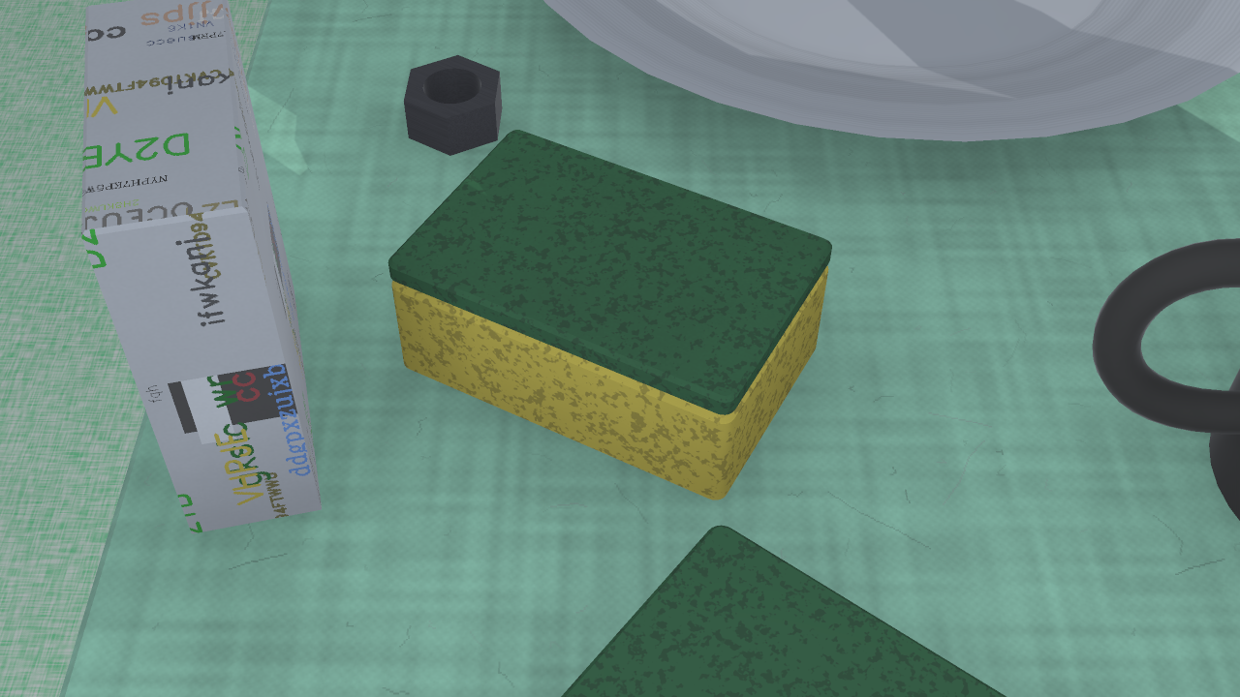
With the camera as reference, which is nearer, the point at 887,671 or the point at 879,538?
the point at 887,671

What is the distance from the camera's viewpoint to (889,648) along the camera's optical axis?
256mm

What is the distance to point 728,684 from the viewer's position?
0.824 ft

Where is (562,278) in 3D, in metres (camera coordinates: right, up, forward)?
(-0.013, 0.016, 0.314)

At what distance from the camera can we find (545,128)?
0.408 m

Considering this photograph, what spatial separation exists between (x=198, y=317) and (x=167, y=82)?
47mm

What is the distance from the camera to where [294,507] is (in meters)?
0.312

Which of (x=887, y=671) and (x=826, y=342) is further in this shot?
(x=826, y=342)

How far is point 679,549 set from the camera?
309 millimetres

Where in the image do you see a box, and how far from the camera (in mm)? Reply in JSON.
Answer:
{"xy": [195, 258], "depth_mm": 254}

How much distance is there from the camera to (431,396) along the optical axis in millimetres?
339

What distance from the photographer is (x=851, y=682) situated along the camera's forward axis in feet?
0.825

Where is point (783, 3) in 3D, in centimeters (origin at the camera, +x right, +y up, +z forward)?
(5.2, 10.9, 44.5)

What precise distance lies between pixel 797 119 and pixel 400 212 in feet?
0.363

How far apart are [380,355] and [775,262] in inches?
3.98

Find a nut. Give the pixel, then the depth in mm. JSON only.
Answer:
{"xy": [453, 119], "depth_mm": 391}

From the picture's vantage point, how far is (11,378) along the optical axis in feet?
4.536

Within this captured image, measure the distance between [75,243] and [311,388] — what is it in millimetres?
1287

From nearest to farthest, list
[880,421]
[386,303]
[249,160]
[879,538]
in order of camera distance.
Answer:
1. [249,160]
2. [879,538]
3. [880,421]
4. [386,303]
